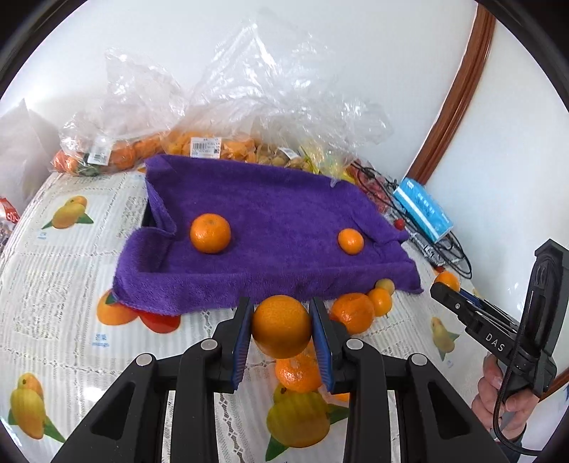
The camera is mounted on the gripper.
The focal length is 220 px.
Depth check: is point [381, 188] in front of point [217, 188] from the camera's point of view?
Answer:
No
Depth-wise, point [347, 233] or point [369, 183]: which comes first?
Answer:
Point [347, 233]
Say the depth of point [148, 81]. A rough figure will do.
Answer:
~17 cm
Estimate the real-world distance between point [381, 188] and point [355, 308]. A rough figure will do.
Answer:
~34 cm
